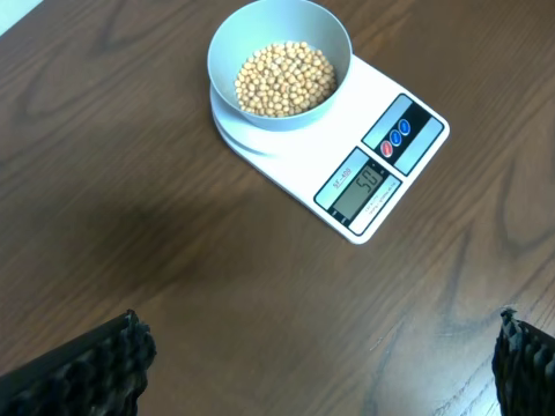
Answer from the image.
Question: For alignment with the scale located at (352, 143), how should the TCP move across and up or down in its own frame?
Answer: 1.0 in right and 1.1 in down

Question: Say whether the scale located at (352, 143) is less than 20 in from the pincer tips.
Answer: yes

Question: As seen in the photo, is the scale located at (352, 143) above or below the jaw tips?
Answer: above

